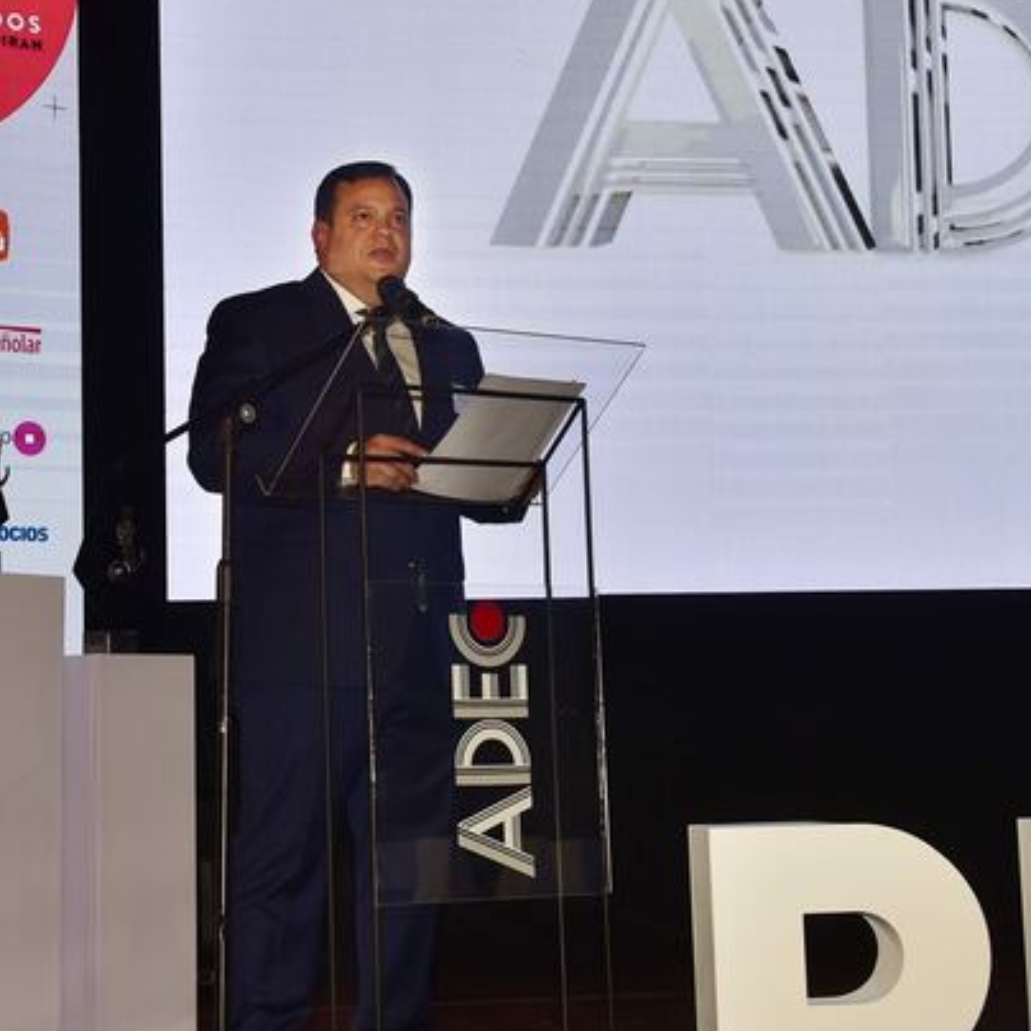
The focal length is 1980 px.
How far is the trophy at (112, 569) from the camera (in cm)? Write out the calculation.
Opposite edges: (121, 505), (120, 649)
Actual size across the view: about 29.4 cm
Apparent size = sqrt((121 - 120)^2 + (649 - 505)^2) = 144 px
Depth = focal length * actual size / apparent size = 1980 * 29.4 / 144 = 404.2 cm
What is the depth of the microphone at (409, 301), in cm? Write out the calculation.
Opposite edges: (383, 278), (432, 324)
Actual size across the view: about 8.8 cm
Apparent size = sqrt((432 - 383)^2 + (324 - 278)^2) = 67 px
Depth = focal length * actual size / apparent size = 1980 * 8.8 / 67 = 260.1 cm
